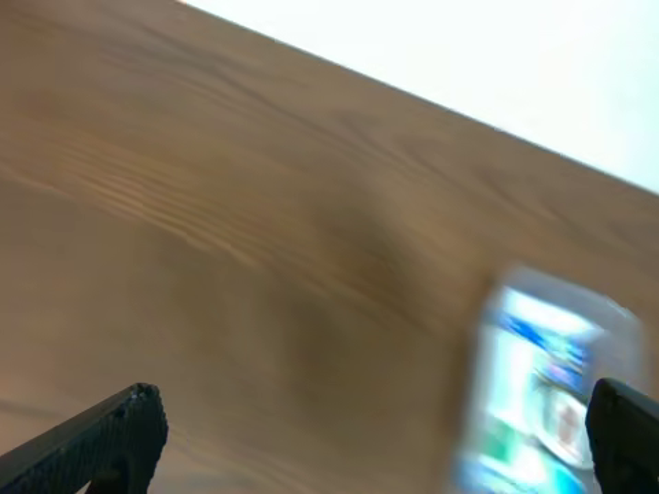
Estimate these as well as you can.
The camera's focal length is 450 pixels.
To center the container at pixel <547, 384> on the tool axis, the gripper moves 16.7 cm right and 22.1 cm down.
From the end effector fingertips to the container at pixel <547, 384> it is 36.8 cm.
